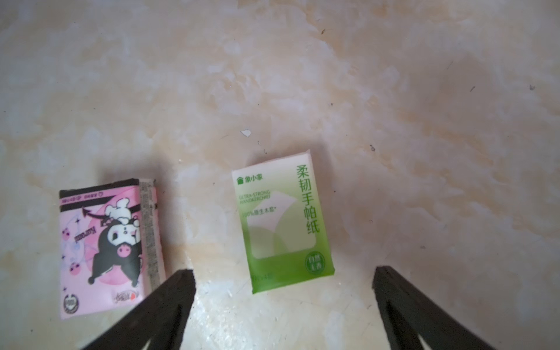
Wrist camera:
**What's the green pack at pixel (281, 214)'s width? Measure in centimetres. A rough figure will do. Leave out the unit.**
5

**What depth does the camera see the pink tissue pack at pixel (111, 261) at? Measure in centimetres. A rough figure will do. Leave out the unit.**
12

